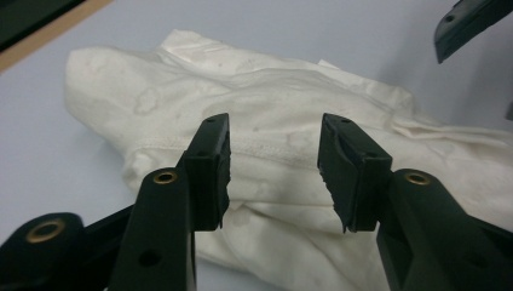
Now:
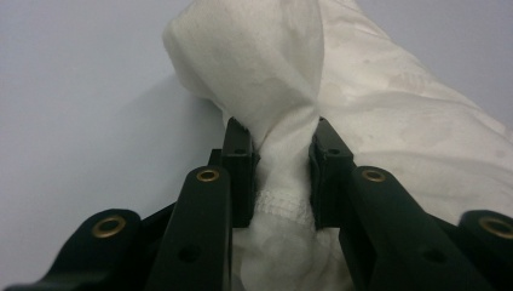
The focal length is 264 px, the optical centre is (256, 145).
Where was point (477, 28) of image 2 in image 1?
[317, 34]
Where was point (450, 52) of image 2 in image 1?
[296, 55]
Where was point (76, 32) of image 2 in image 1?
[65, 114]
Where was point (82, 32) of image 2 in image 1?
[68, 113]
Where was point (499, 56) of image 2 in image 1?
[331, 47]
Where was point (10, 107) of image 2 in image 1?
[32, 163]
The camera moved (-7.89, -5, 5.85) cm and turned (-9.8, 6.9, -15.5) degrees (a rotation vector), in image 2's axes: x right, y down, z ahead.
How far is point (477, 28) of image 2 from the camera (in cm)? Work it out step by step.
Same point in image 1: (317, 34)
Lens distortion: small
With the camera's turn undone = (317, 34) rotated by (9.8, -6.9, 15.5) degrees = (323, -1)
Shift in x = 323 - 477 = -154 px
Pixels from centre = 323 - 256 = 67 px
Depth = (focal length * move right - pixels from centre * move ahead) / shift = (264 * (-7.89) - 67 * 5.85) / (-154) = (-2082.96 - 391.95) / (-154) = -2474.91 / (-154) = 16.1 cm
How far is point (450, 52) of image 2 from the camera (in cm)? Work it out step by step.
Same point in image 1: (296, 55)
Lens distortion: small
With the camera's turn undone = (296, 55) rotated by (9.8, -6.9, 15.5) degrees = (296, 14)
Shift in x = 296 - 450 = -154 px
Pixels from centre = 296 - 256 = 40 px
Depth = (focal length * move right - pixels from centre * move ahead) / shift = (264 * (-7.89) - 40 * 5.85) / (-154) = (-2082.96 - 234) / (-154) = -2316.96 / (-154) = 15.0 cm
